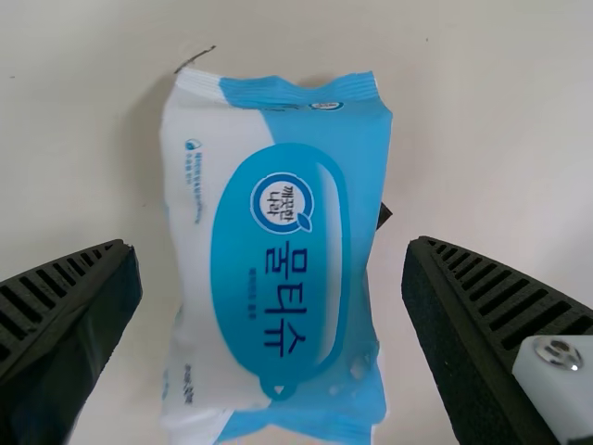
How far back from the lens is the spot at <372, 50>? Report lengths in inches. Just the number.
6.5
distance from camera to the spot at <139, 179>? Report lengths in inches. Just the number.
6.3
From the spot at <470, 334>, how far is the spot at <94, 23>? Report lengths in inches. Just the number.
7.2
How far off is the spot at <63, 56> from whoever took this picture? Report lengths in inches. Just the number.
6.1
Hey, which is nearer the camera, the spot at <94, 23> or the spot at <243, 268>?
spot at <243, 268>
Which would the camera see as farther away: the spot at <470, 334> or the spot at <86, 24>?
spot at <86, 24>
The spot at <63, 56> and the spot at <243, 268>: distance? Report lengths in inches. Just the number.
5.0
